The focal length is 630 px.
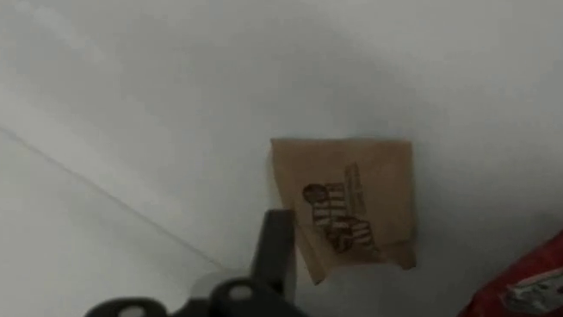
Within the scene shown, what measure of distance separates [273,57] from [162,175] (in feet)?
0.23

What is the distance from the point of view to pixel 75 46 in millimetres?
213

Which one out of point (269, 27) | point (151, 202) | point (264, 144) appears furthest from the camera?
point (151, 202)

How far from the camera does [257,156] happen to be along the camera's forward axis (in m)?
0.23

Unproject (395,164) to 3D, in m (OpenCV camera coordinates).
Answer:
(0.039, 0.002, 0.210)

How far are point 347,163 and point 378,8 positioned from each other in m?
0.06

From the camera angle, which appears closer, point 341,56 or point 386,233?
point 341,56

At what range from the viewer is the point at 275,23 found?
0.19 meters

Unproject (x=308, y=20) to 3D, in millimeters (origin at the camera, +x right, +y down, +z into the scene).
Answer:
(8, -41, 187)

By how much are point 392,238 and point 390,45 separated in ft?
0.25

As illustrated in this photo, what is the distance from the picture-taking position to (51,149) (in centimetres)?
24.5

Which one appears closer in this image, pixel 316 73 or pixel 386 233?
pixel 316 73

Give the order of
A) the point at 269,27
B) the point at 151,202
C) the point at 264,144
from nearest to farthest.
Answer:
1. the point at 269,27
2. the point at 264,144
3. the point at 151,202

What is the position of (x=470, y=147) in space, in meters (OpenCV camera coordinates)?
(0.062, -0.004, 0.202)

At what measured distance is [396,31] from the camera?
0.599 feet

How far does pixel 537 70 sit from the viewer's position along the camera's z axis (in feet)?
0.59

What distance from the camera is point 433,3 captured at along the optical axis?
0.17m

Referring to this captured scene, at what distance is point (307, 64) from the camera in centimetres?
19.7

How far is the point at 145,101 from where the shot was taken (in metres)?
0.22

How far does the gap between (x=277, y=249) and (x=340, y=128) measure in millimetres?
81

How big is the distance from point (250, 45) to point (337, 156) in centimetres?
4.7

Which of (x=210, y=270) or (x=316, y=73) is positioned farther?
(x=210, y=270)

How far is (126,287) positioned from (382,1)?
15.0 cm
